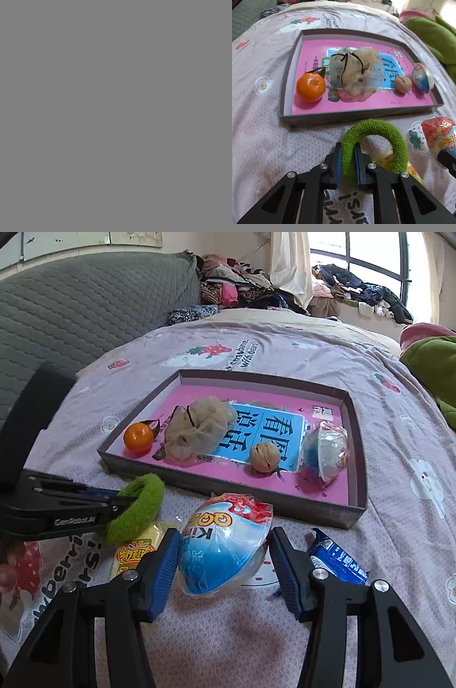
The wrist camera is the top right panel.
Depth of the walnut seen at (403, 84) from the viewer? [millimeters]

161 mm

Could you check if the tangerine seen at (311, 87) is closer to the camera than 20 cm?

Yes

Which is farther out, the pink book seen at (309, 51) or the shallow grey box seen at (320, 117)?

The pink book

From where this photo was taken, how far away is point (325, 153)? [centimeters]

11.7 cm

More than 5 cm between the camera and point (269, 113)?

Yes

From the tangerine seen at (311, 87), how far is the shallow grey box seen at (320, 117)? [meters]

0.038 m

